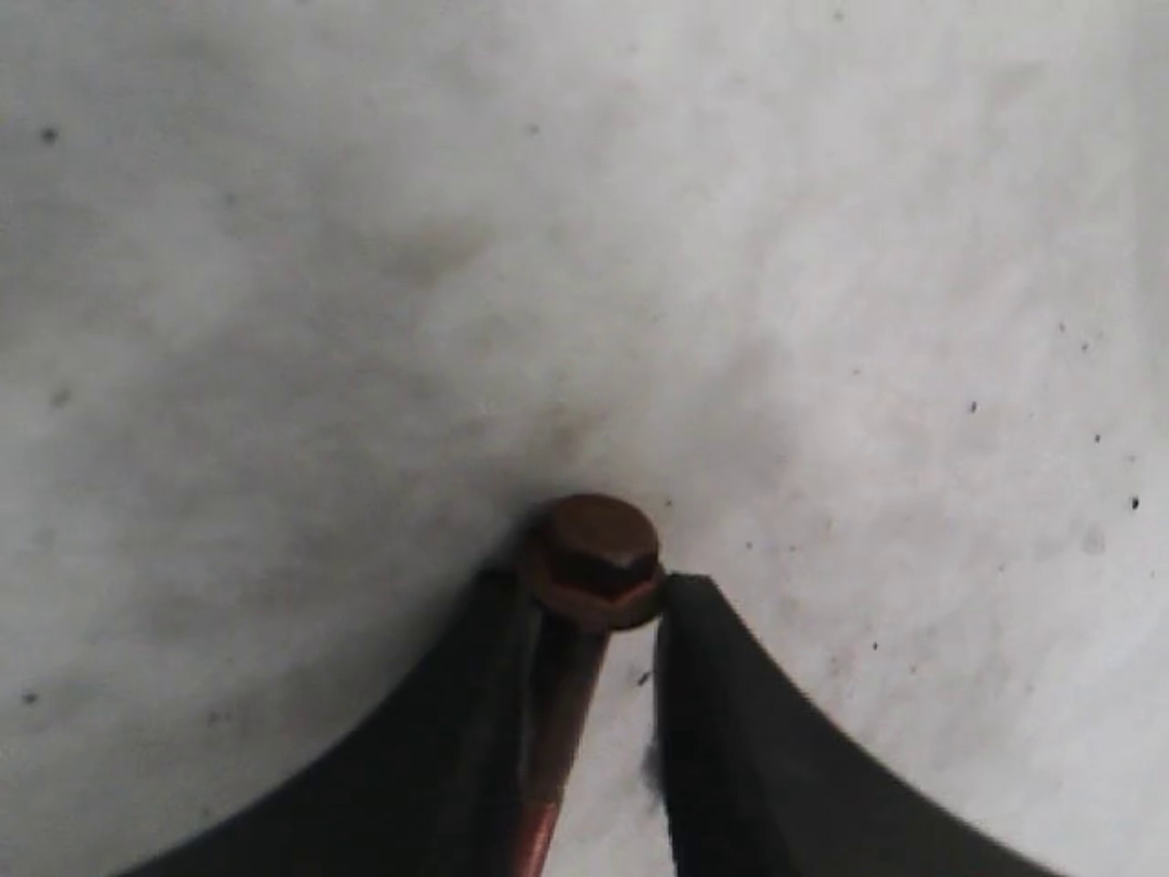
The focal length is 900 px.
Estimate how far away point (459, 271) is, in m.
0.09
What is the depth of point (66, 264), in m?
0.07
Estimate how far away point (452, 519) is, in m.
0.10
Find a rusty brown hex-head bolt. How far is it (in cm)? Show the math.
Pixel: (590, 565)
Opposite edges: (519, 563), (660, 563)
Size in pixels = 660 - 519 = 141 px
Real size ~ 1.7 cm
Distance from the camera = focal length * real size / size in pixels = 900 * 1.7 / 141 = 10.9 cm
